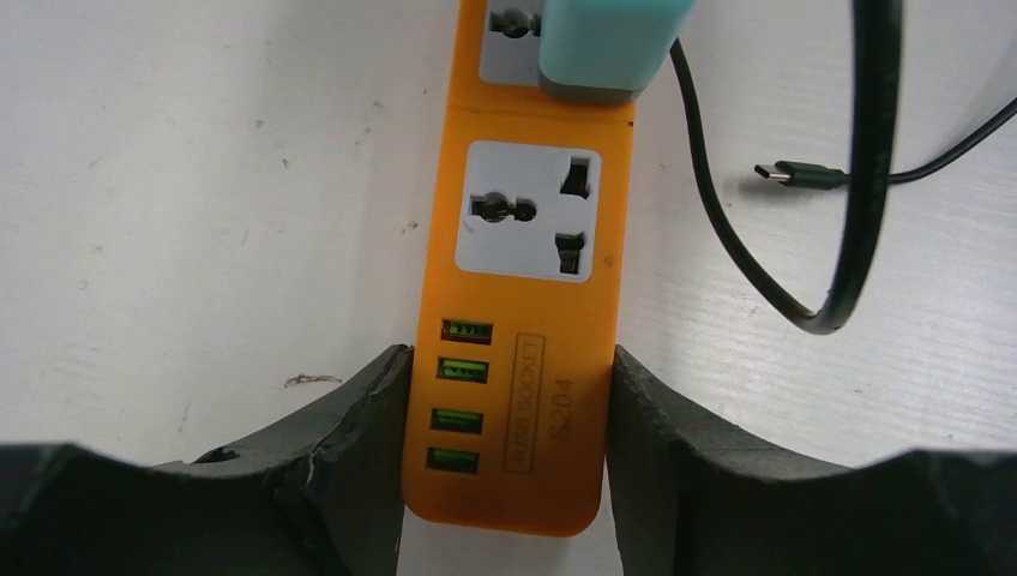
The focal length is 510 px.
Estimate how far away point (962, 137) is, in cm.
15.8
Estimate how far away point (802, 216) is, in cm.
15.3
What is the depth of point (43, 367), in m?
0.138
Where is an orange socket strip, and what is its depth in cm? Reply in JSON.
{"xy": [529, 312], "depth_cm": 12.5}
